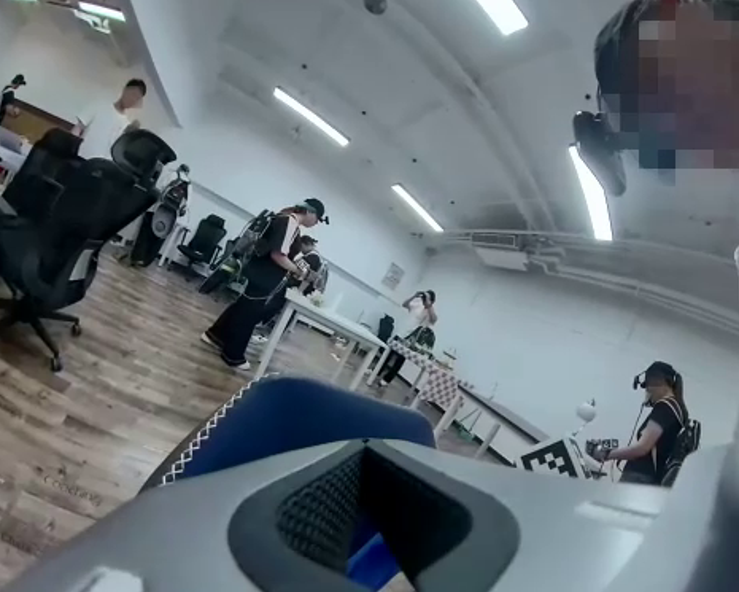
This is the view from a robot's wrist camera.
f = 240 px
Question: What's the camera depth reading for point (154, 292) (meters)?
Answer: 2.16 metres

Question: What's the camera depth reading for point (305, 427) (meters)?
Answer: 0.21 metres

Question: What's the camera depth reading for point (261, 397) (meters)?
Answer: 0.20 metres

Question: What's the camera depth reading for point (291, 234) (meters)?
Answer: 1.81 metres

